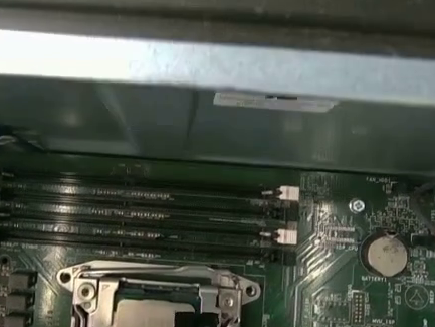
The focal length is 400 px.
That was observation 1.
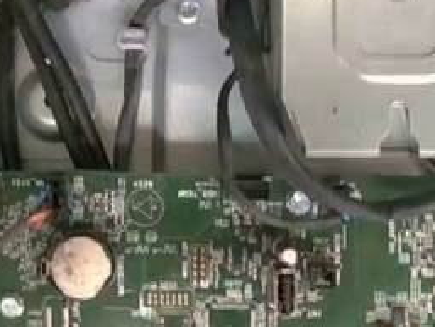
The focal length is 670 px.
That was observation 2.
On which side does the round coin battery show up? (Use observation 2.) Left
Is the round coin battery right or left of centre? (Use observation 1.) Right
